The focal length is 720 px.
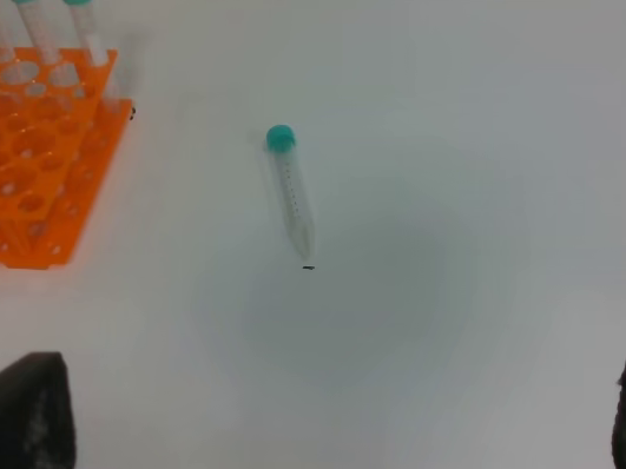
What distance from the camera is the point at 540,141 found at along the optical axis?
548mm

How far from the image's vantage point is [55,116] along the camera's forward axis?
1.653 ft

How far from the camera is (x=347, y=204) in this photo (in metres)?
0.509

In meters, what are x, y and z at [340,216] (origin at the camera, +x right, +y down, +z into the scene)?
(0.019, -0.013, 0.502)

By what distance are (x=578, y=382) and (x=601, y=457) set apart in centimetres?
4.5

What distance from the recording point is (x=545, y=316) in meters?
0.447

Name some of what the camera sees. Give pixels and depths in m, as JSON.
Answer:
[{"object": "test tube", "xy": [292, 197], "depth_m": 0.514}]

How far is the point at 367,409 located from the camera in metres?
0.408

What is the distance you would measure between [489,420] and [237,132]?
286 millimetres

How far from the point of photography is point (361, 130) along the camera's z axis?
559 millimetres

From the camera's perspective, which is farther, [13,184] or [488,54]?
[488,54]

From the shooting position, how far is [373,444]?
0.395 metres

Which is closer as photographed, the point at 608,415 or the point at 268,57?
the point at 608,415

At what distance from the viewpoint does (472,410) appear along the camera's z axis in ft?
1.336

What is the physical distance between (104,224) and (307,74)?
216mm

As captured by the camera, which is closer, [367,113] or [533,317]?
[533,317]

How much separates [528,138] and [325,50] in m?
0.193

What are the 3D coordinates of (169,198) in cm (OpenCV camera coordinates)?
(-10.3, -2.6, 51.4)
